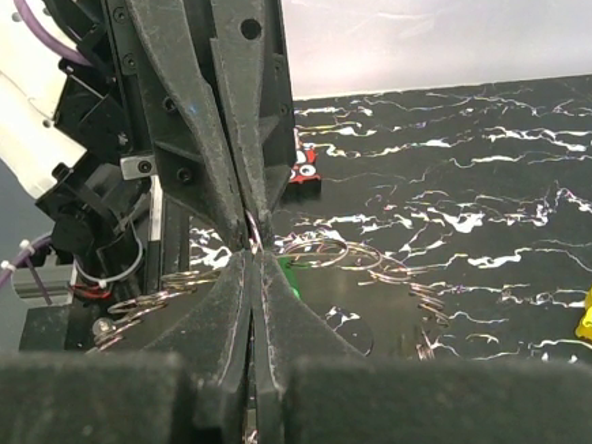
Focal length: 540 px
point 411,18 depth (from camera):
27.7 inches.
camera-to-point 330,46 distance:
28.4 inches.
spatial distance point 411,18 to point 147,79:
23.1 inches.
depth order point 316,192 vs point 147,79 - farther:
Point 316,192.
